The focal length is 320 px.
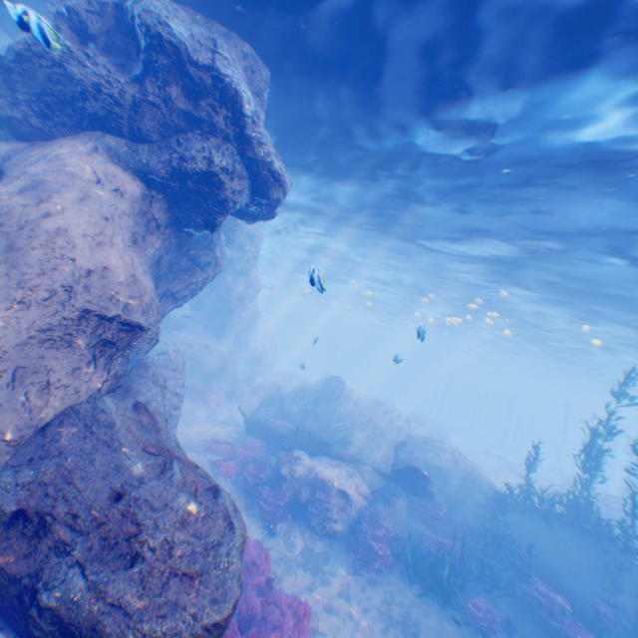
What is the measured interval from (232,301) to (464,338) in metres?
32.3

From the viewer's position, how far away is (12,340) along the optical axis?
5168 millimetres

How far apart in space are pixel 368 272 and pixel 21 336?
2365 centimetres

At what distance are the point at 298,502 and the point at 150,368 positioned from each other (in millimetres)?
9176

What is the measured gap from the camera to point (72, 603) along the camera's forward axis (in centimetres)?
391

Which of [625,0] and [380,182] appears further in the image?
[380,182]

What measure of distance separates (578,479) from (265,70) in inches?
729

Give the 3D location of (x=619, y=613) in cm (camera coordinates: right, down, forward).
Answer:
(915, 897, 971)

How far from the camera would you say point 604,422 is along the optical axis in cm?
1321

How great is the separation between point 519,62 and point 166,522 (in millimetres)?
10845

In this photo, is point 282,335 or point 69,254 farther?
point 282,335

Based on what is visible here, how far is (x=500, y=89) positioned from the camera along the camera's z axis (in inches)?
293

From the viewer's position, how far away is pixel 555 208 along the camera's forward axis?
10938mm

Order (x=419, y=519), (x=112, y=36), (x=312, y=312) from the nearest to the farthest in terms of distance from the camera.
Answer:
(x=112, y=36) < (x=419, y=519) < (x=312, y=312)

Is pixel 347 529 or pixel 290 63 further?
pixel 347 529

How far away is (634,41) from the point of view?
18.9 ft

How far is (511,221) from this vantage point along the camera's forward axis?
12.6m

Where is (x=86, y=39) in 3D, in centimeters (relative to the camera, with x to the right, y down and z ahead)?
(-527, -633, 722)

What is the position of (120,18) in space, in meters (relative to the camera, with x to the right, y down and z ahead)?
(-4.47, -6.75, 7.16)

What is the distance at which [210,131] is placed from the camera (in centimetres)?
759

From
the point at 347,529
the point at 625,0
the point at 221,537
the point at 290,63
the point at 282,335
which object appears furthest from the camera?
the point at 282,335

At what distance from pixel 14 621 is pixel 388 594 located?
1020 centimetres

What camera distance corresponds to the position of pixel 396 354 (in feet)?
42.4
